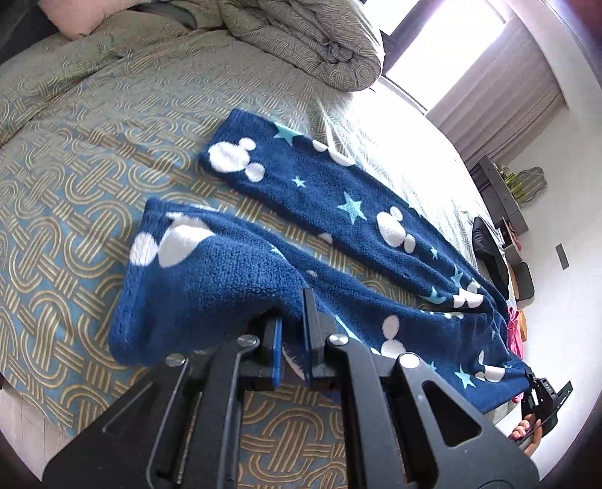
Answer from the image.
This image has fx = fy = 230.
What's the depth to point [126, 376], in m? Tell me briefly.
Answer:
Depth: 0.126 metres.
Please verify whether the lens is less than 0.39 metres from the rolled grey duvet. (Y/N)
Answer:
N.
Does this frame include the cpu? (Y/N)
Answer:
N.
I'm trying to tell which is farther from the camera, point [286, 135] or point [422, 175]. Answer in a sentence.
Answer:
The more distant is point [422, 175].
